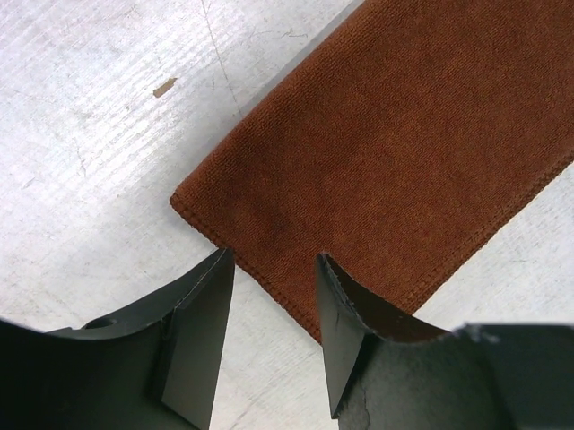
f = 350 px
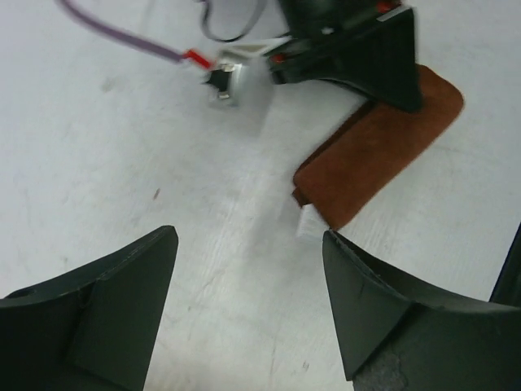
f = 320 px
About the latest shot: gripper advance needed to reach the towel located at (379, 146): 12.8 centimetres
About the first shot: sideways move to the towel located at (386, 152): 5.6 centimetres to the right
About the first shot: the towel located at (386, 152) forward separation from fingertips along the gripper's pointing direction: 6.0 centimetres
